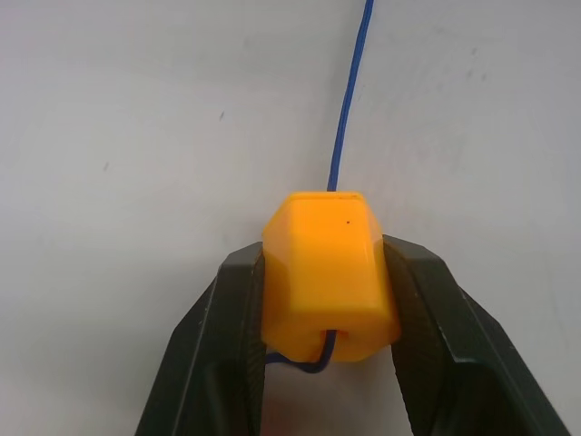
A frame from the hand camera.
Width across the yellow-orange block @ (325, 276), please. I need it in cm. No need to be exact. 3
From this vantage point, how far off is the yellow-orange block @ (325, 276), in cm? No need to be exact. 8
